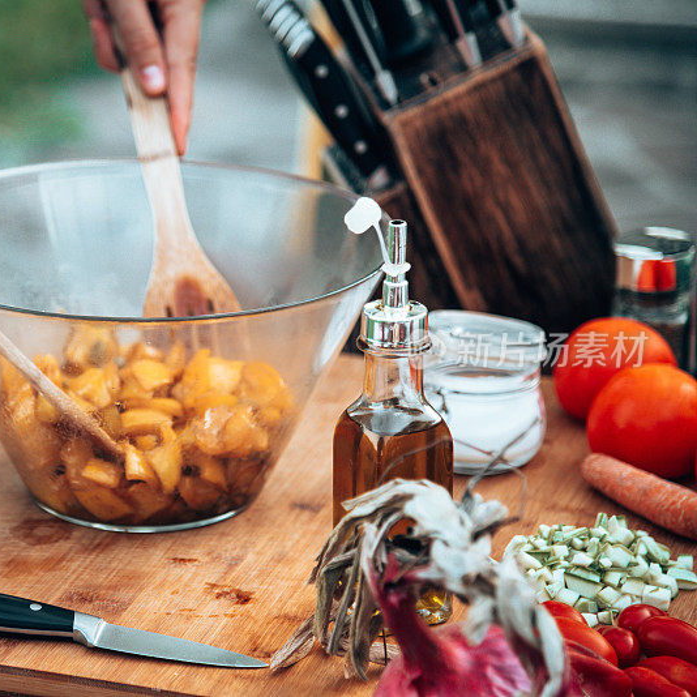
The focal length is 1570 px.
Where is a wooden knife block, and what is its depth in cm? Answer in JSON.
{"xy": [499, 195], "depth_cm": 115.8}
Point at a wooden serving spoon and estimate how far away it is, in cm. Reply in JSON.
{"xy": [170, 214], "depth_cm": 96.6}
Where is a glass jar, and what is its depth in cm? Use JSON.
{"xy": [487, 388], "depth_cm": 92.3}
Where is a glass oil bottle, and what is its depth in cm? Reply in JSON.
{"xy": [392, 405], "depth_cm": 78.2}
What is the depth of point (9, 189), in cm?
99.2
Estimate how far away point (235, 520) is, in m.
0.899
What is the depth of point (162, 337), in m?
0.803
